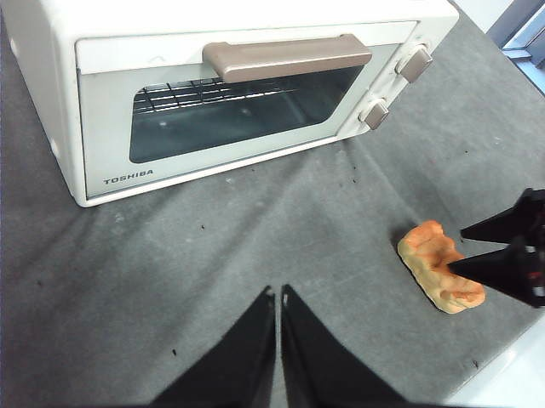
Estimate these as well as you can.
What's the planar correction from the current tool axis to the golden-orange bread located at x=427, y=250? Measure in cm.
right by 16.5 centimeters / down by 12.8 centimeters
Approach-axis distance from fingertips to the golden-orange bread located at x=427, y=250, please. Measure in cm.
about 27.3 centimeters
